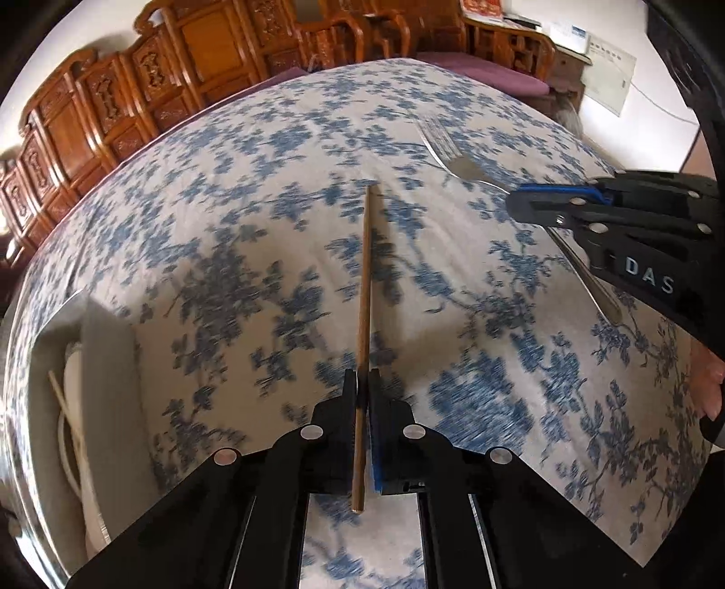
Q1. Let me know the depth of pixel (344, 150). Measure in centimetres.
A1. 23.1 cm

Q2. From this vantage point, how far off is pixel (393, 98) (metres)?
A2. 0.291 m

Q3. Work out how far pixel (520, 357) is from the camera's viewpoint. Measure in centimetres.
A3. 13.1 cm

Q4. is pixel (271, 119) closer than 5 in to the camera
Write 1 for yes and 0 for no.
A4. 0

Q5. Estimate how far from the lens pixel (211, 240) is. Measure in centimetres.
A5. 19.4 cm

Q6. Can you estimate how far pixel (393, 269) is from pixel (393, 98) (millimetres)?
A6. 285 mm

